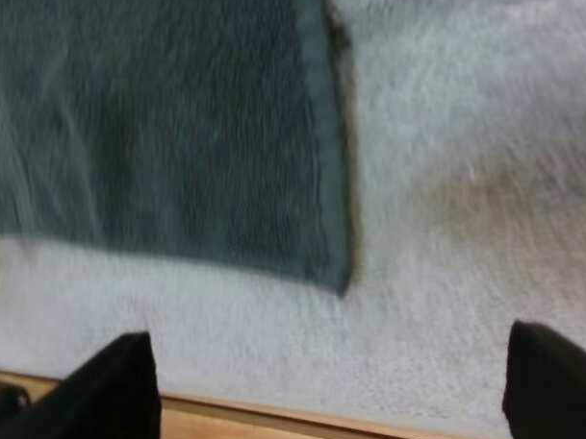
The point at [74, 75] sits 27.4 cm from the camera.
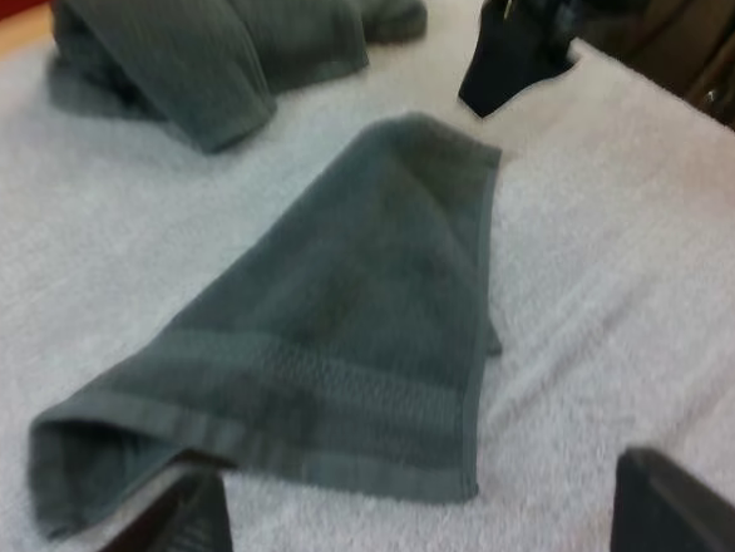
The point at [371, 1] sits 56.1 cm from the camera.
